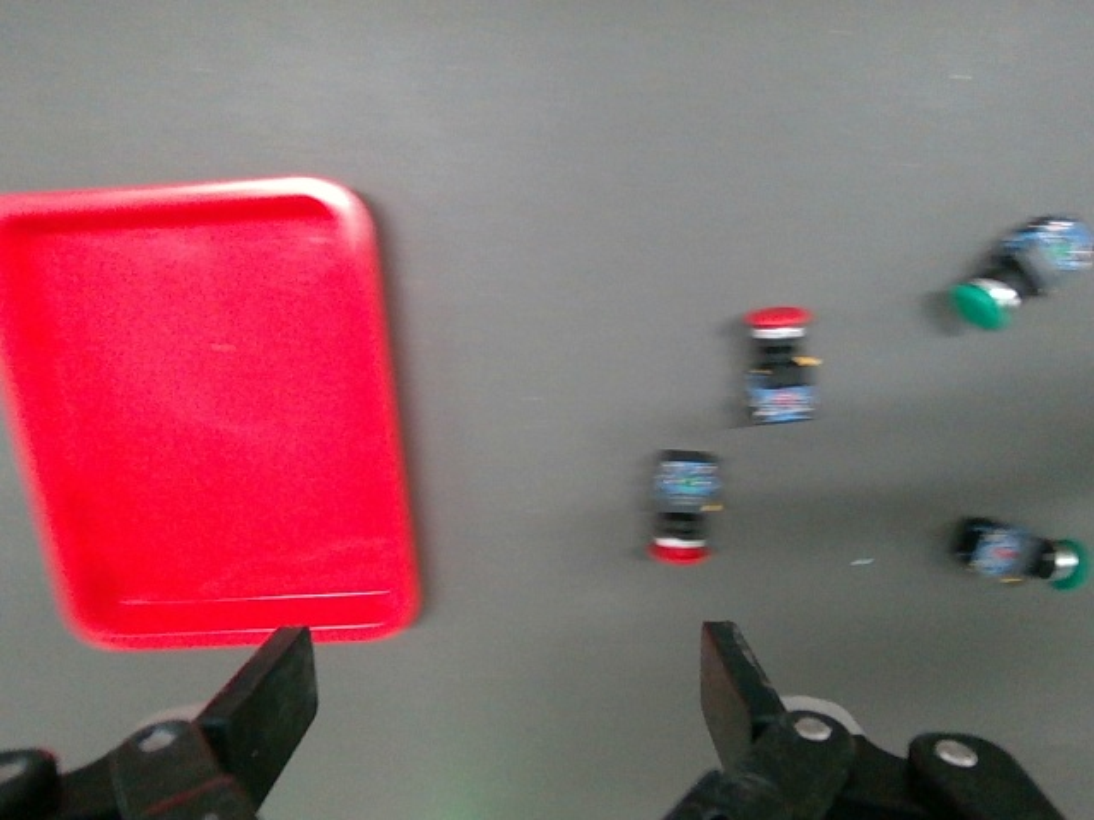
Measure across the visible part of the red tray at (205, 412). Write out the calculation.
Real size: about 33.7 cm
Edges: (192, 184), (220, 646)
Size in the image = sqrt((220 - 192)^2 + (646 - 184)^2) = 463 px
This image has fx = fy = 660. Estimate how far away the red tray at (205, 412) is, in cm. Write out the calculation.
Depth = focal length * real size / size in the image = 660 * 33.7 / 463 = 48.0 cm
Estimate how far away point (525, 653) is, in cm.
53.1
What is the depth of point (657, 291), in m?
0.458
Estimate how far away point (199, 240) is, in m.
0.452
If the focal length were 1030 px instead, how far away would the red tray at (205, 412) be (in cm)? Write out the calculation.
Depth = focal length * real size / size in the image = 1030 * 33.7 / 463 = 75.0 cm
